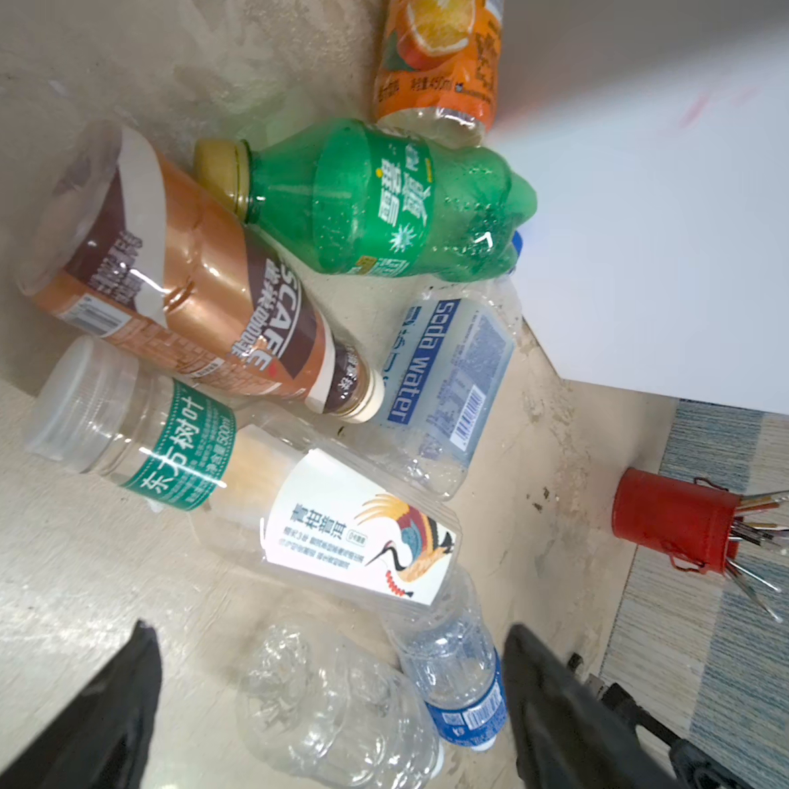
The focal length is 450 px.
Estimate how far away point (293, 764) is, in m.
0.199
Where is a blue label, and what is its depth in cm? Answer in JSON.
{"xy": [439, 325], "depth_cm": 25.5}
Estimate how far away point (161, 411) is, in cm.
14.9
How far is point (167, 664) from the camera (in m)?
0.213
